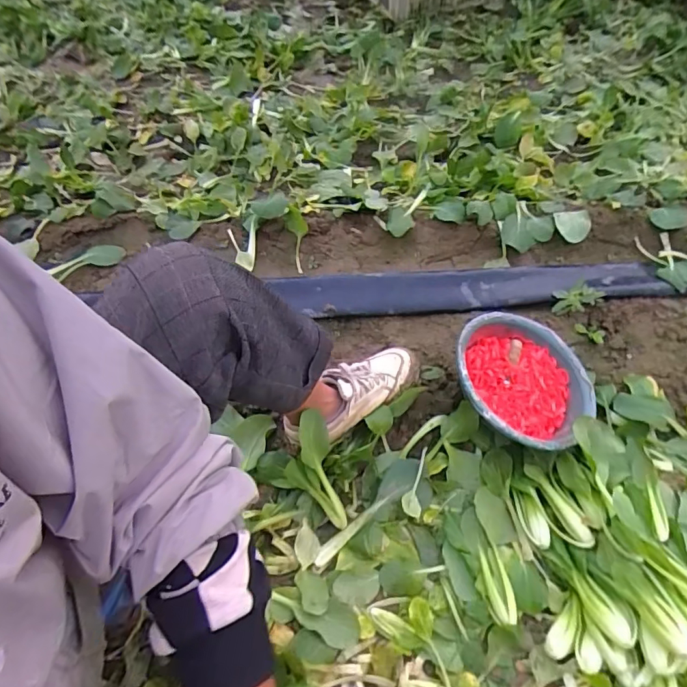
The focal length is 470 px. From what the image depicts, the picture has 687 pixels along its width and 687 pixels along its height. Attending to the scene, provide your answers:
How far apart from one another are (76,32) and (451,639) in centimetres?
202.8

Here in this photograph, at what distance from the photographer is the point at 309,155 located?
1224 millimetres

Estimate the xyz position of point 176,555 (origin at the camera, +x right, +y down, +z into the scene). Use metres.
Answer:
(-0.104, 0.131, 0.294)

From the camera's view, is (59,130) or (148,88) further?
(148,88)

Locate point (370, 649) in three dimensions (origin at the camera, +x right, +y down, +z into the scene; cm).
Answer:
(3.5, 39.9, 61.9)

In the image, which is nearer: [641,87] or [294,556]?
[294,556]

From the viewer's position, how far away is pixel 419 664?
0.609 meters

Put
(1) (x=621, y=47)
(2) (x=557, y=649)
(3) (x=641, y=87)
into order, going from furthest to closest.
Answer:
(1) (x=621, y=47)
(3) (x=641, y=87)
(2) (x=557, y=649)

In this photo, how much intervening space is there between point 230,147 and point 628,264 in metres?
0.970

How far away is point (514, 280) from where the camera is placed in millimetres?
967

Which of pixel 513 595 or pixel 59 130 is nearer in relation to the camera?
pixel 513 595

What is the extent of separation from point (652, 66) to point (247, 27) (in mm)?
1333

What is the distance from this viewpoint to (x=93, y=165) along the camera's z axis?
1.261 metres

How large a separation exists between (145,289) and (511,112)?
3.952ft

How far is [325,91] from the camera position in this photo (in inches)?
55.64

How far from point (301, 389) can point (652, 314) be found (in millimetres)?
752

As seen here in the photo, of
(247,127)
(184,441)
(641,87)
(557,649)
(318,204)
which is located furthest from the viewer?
(641,87)

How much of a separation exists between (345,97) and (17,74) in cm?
102.8

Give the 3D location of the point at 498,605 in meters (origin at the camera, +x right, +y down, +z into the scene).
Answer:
(0.204, 0.344, 0.625)

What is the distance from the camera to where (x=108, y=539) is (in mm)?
278

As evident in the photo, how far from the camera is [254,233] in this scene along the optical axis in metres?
1.010

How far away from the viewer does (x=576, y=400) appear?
789 millimetres

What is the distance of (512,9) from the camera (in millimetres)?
1747
